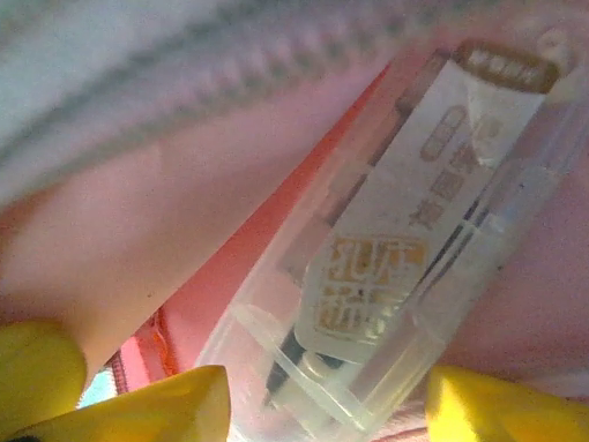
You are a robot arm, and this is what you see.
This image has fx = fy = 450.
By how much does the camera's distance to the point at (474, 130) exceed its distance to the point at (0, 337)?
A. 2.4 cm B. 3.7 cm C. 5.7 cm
B
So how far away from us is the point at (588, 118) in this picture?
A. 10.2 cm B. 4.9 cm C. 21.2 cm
A
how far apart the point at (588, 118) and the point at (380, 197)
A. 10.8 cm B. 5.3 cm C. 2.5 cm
B
